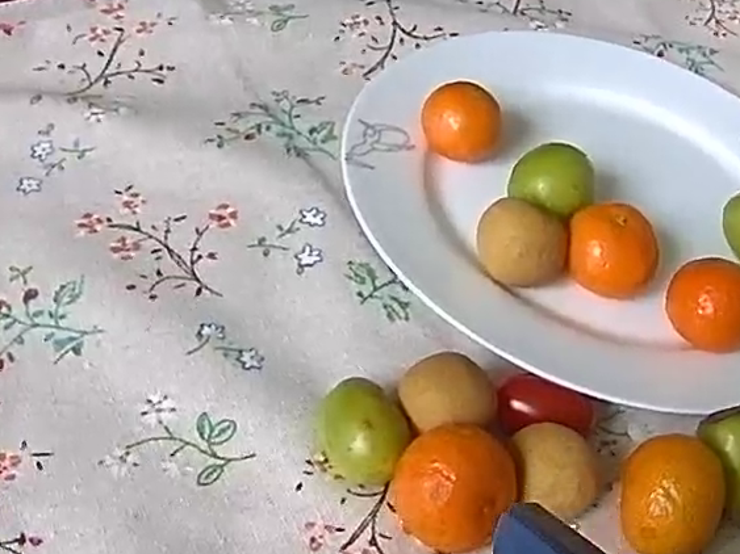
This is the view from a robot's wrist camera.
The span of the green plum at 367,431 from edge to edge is 27 millimetres.
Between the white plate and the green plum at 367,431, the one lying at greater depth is the white plate.
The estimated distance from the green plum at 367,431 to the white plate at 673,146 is 210 millimetres.
